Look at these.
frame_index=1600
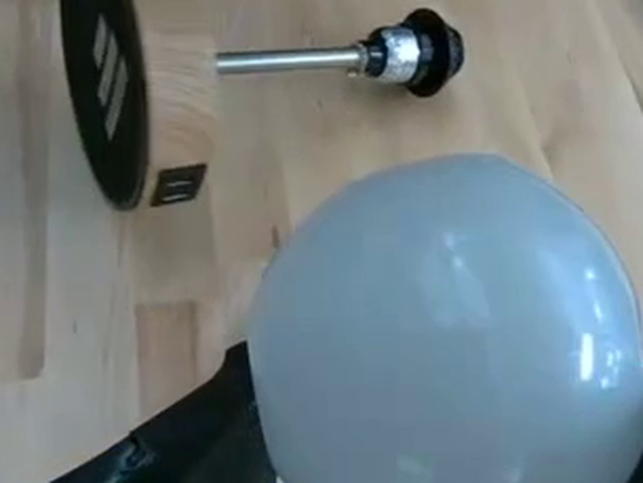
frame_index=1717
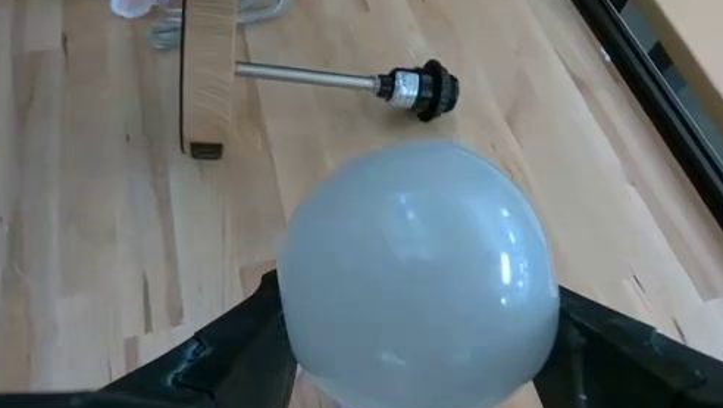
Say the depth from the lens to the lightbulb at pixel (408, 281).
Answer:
0.083 m, roughly.
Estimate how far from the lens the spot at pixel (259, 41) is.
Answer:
The camera is 0.475 m from the spot at pixel (259, 41).
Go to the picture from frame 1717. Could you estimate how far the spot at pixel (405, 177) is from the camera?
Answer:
It's roughly 0.089 m from the lens.
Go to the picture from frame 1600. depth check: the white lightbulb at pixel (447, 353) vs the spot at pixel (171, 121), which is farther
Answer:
the spot at pixel (171, 121)
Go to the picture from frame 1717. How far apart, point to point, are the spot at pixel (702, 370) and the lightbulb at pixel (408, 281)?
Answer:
approx 0.044 m
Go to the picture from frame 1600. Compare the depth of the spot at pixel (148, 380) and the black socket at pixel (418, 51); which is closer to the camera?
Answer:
Going with the spot at pixel (148, 380).
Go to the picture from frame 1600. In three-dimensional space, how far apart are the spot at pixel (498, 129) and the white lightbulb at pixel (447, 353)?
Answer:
I get 0.393 m.
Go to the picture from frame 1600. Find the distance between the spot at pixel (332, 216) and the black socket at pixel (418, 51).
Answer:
Best guess: 0.344 m.
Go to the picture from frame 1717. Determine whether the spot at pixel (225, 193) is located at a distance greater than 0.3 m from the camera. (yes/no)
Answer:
yes
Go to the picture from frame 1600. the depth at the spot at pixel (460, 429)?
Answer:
Somewhere near 0.080 m.
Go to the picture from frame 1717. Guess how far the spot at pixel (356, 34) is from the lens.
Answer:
It's 0.487 m away.
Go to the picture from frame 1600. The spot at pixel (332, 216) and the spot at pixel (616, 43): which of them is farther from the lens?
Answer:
The spot at pixel (616, 43) is the farther one.
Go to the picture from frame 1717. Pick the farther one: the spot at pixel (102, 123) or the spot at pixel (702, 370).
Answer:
The spot at pixel (102, 123) is the farther one.
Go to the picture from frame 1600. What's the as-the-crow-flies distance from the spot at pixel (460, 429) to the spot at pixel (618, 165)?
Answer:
I'd say 0.420 m.
